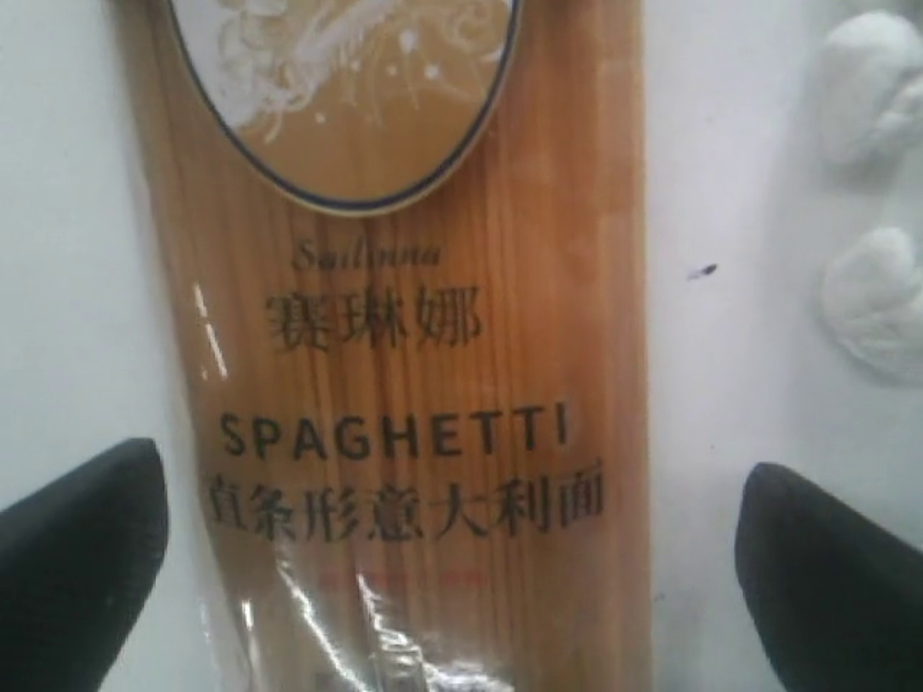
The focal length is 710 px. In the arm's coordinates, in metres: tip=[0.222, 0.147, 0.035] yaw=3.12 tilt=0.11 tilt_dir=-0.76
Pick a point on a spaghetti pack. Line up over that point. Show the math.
Spaghetti pack: at (420, 359)
Where the gripper would land: (457, 504)
Gap right in the picture ≈ -0.007 m
Gap up in the picture ≈ 0.026 m
Picture right, in the arm's axes = (cos(yaw), sin(yaw)) = (cos(3.12), sin(3.12)) = (-1.000, 0.022)
Picture up, in the arm's axes = (-sin(yaw), cos(yaw)) = (-0.022, -1.000)
Move = gap right × picture right + gap up × picture up = -0.007 × (-1.000, 0.022) + 0.026 × (-0.022, -1.000) = (0.006, -0.026) m
Goal = tip + move = (0.222, 0.147) + (0.006, -0.026) = (0.228, 0.121) m
Distance to move = √(0.006² + (-0.026)²) = 0.027 m
Lined up to begin with (within 0.02 m)? 0.027 ≥ 0.02, so no
